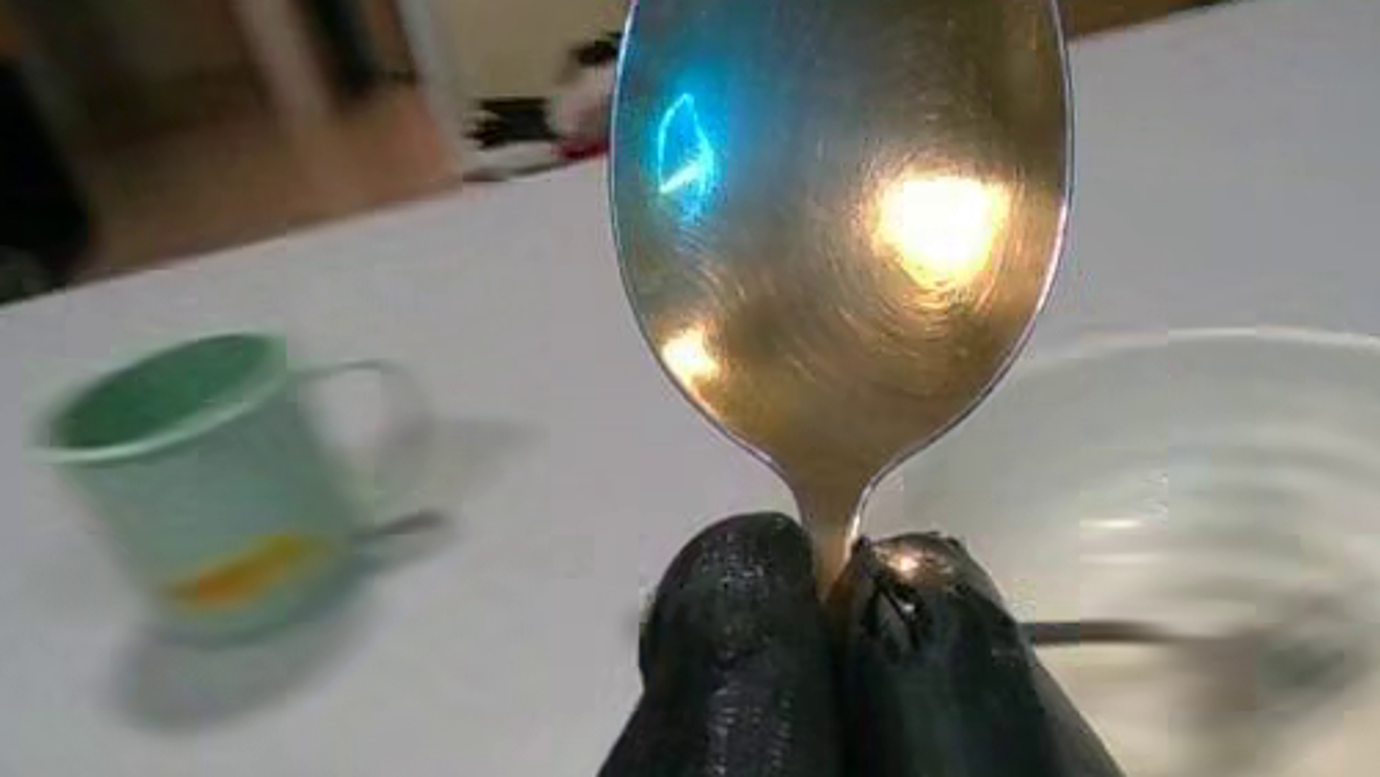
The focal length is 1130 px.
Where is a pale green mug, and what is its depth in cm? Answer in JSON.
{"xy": [210, 478], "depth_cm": 33.6}
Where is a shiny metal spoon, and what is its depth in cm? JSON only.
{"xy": [841, 125], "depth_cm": 10.8}
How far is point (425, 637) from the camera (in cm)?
36.4
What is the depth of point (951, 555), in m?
0.094
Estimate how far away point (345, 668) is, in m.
0.360
